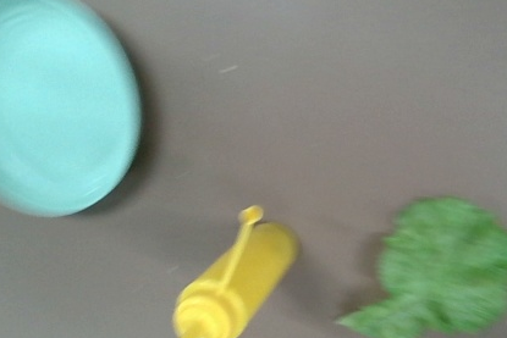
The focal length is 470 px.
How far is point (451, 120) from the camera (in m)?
0.38
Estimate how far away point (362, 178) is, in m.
0.41
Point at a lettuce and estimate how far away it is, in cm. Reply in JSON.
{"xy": [451, 272], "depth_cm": 40.1}
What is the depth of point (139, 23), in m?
0.41
